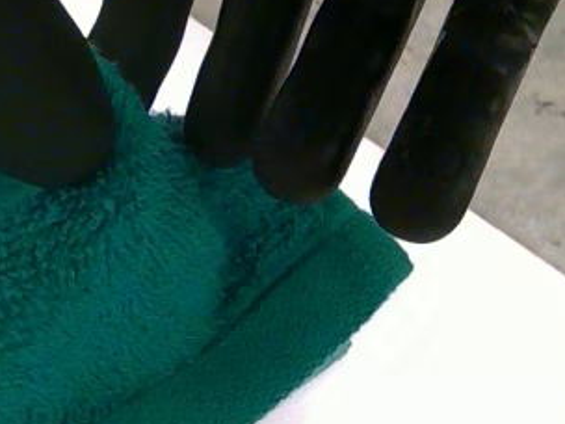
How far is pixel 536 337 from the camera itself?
1.621ft

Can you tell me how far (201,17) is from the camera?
696mm

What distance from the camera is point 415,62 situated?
65.5 centimetres

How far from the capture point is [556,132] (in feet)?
2.104

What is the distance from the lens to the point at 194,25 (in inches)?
26.92

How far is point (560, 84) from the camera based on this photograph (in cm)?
63.0
